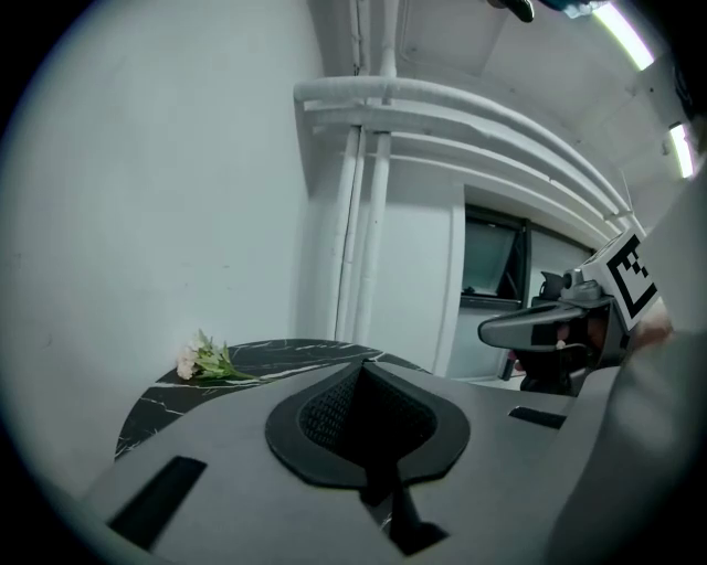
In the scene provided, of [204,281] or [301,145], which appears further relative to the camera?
[301,145]

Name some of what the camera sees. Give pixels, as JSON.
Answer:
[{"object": "table", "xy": [167, 391]}]

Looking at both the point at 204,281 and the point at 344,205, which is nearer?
the point at 204,281

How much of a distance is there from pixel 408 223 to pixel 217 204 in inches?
38.94

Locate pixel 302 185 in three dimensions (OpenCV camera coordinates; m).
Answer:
(-0.338, -0.607, 0.943)

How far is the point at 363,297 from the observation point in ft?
2.87

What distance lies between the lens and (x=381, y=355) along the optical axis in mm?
614

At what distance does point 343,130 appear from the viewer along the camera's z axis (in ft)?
2.89

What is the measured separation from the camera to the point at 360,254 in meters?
0.90

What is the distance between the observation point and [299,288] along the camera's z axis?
3.524 feet

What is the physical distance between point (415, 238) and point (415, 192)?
326 millimetres

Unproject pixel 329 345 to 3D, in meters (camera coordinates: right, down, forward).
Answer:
(-0.108, 0.268, 0.664)

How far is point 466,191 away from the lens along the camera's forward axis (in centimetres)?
104.4

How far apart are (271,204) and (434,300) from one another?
1.08m

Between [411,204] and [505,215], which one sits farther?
[505,215]

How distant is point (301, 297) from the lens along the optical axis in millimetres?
1073

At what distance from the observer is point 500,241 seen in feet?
4.22

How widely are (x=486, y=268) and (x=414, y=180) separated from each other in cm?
110.8
